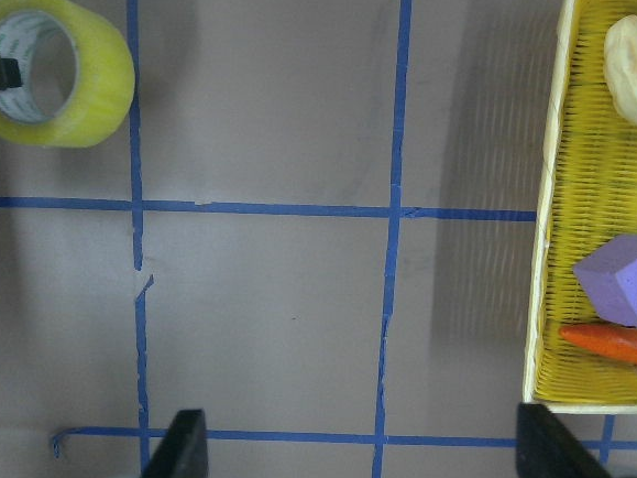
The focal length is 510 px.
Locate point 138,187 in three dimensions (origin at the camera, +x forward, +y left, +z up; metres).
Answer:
(0.482, 0.170, 0.048)

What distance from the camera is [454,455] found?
0.537 metres

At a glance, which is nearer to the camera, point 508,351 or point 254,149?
point 254,149

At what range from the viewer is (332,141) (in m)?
0.473

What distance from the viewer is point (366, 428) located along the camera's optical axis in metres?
0.531

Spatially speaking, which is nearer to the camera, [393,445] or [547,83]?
[547,83]

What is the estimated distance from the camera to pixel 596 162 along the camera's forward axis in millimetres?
469

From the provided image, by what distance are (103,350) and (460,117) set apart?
16.36 inches

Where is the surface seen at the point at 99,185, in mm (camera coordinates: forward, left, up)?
(482, 207, 50)

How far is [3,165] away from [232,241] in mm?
226

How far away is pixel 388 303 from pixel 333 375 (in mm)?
93

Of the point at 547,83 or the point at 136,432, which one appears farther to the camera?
the point at 136,432

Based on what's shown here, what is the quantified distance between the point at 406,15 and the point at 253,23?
13.6 cm

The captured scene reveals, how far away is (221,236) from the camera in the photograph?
49.1cm

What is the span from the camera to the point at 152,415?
53.0 centimetres

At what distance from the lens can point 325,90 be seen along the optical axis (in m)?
0.463

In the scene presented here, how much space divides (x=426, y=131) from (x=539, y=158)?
0.110 metres

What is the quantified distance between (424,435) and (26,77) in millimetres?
506

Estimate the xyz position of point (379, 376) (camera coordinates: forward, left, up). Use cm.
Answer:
(51.9, -6.1, -13.9)

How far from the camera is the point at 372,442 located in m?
0.534

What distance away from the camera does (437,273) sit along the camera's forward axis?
49.8 cm
